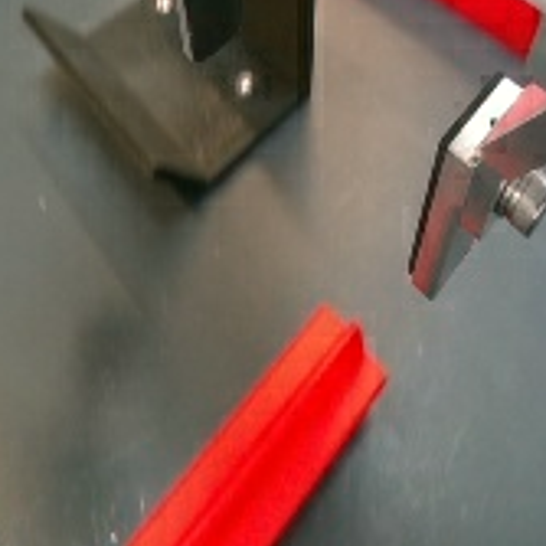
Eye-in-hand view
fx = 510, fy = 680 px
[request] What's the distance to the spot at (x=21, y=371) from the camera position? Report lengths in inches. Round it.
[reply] 9
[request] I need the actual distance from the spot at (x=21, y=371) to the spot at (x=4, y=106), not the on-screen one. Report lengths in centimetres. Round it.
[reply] 13
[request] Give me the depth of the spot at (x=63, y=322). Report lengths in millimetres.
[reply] 237
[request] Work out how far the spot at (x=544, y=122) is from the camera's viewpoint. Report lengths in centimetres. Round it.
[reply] 9
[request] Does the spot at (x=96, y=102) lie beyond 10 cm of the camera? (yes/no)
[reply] yes
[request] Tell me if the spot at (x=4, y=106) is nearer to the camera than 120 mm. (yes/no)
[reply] no
